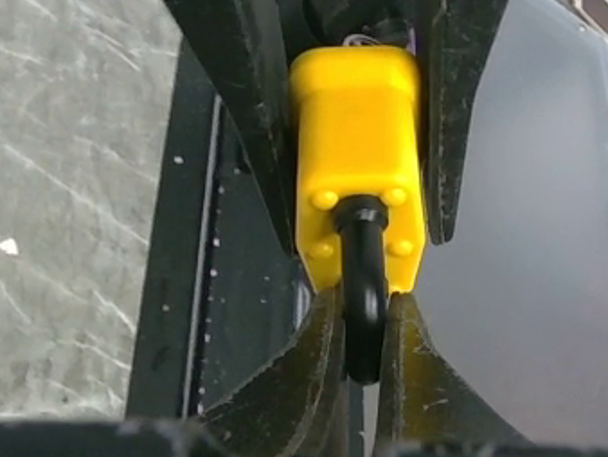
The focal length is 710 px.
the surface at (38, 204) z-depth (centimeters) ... 40.5
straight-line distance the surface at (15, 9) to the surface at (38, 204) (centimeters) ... 12.3
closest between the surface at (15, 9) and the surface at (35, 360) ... surface at (35, 360)
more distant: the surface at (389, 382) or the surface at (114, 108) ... surface at (114, 108)
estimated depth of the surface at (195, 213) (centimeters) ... 46.2
